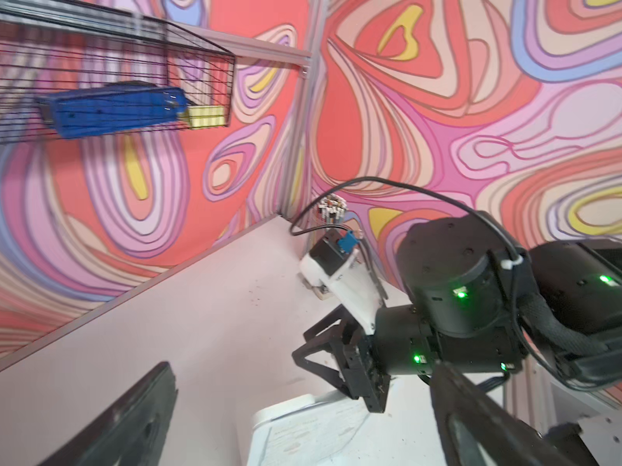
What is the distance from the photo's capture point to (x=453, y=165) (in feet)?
2.00

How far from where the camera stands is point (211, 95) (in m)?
0.53

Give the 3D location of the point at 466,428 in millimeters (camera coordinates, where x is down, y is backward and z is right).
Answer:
(53, -78, 45)

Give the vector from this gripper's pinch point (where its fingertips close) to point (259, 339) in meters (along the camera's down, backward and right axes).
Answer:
(0.152, -0.429, -0.100)

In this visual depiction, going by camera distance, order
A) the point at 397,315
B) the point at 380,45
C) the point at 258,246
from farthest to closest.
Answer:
the point at 258,246 → the point at 380,45 → the point at 397,315

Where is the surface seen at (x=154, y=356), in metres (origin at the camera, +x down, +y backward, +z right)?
(0.205, -0.452, -0.278)

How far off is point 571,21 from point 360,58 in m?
0.37

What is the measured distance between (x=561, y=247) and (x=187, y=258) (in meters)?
0.69

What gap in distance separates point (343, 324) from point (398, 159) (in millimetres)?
514

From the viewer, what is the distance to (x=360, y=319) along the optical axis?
25.6 centimetres

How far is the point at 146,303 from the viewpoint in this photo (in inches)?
20.74

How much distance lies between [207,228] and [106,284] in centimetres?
24.6

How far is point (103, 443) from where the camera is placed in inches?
2.40

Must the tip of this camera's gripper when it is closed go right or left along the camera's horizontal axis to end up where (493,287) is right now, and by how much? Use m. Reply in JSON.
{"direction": "right", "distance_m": 0.128}

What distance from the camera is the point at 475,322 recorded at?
194 mm

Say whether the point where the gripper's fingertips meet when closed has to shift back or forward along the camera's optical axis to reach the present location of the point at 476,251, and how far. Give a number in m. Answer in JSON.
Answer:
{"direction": "forward", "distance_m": 0.087}

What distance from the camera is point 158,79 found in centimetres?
43.4

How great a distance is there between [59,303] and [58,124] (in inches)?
15.33

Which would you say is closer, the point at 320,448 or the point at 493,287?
the point at 493,287

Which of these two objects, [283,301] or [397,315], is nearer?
[397,315]

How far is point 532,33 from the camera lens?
472mm

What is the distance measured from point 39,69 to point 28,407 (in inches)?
17.18

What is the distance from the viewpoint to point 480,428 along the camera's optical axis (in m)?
0.07

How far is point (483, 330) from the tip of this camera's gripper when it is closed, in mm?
166

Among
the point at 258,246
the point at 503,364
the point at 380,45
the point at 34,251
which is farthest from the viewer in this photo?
the point at 258,246

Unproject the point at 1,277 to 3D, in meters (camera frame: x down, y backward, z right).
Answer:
(0.063, -0.372, -0.465)

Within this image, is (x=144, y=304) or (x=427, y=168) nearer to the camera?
(x=144, y=304)
